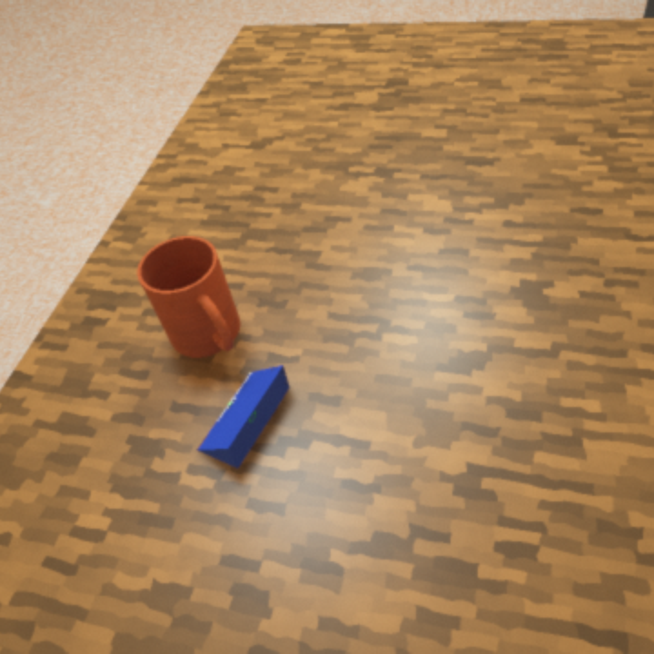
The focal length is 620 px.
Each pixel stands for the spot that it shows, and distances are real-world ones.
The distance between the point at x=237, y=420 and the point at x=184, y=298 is 11.9 cm.
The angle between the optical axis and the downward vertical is 41 deg.
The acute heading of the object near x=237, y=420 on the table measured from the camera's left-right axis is 63 deg.
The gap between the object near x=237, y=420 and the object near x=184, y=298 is 3.0 cm.
